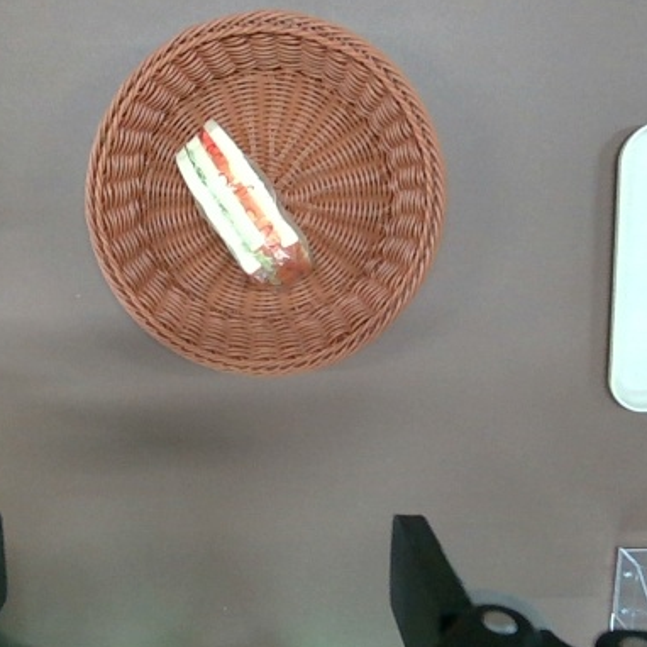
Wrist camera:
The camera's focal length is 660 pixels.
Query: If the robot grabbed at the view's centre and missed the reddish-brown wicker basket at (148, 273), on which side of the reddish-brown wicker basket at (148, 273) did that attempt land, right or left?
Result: right
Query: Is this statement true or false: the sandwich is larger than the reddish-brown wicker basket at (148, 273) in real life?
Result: false
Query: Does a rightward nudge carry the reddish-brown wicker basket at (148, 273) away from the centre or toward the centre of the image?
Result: toward the centre
